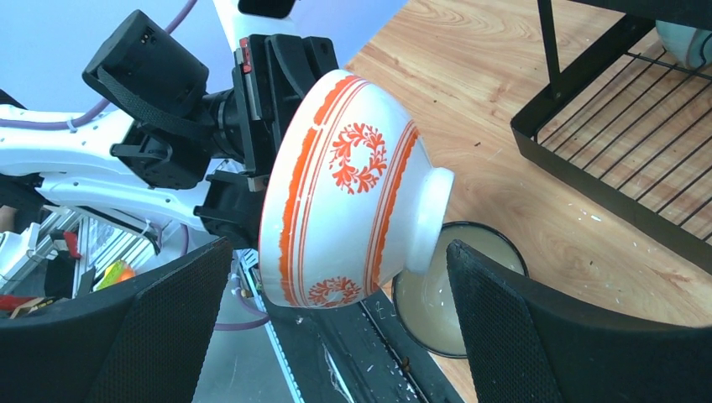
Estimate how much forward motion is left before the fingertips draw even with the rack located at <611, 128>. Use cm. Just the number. 22.1
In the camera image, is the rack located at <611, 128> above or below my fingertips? above
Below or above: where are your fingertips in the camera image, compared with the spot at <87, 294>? above
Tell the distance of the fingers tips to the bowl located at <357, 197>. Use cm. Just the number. 3.2
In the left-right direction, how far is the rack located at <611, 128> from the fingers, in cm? right by 27.8
